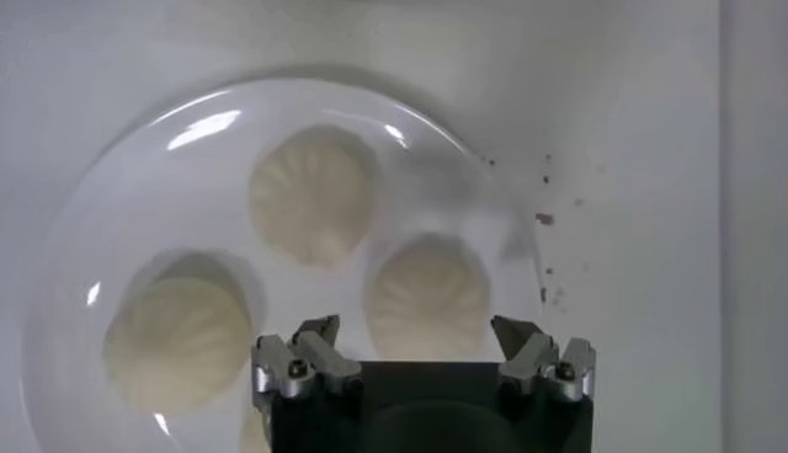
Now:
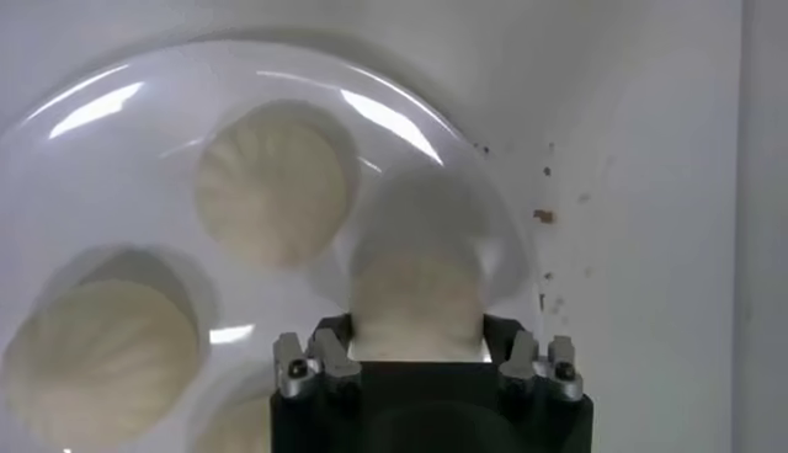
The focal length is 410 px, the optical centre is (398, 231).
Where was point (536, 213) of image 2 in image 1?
[537, 216]
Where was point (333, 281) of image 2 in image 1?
[361, 277]
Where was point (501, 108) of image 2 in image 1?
[503, 127]
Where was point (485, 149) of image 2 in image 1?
[491, 162]
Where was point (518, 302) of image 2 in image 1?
[522, 296]
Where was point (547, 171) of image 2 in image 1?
[545, 179]
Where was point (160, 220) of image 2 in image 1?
[219, 228]
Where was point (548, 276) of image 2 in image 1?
[549, 271]
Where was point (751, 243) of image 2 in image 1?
[735, 239]
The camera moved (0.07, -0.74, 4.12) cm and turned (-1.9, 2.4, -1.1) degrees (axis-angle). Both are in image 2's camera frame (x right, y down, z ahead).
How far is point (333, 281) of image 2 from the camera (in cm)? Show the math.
In image 1: (361, 277)
Lens distortion: small
Corrected for the turn = (361, 277) rotated by (1.9, -2.4, 1.1) degrees = (343, 263)
Shift in y = 263 - 281 = -18 px
Pixels from centre = 263 - 231 = 32 px
Depth = (focal length · move down - pixels from centre · move ahead) / shift = (410 · (-0.74) - 32 · 4.12) / (-18) = (-303.4 - 131.84) / (-18) = -435.24 / (-18) = 24.2 cm
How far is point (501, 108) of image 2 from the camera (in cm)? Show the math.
In image 1: (503, 127)
Lens distortion: small
Corrected for the turn = (503, 127) rotated by (1.9, -2.4, 1.1) degrees = (488, 115)
Shift in x = 488 - 501 = -13 px
Pixels from centre = 488 - 398 = 90 px
Depth = (focal length · move right - pixels from centre · move ahead) / shift = (410 · 0.07 - 90 · 4.12) / (-13) = (28.7 - 370.8) / (-13) = -342.1 / (-13) = 26.3 cm
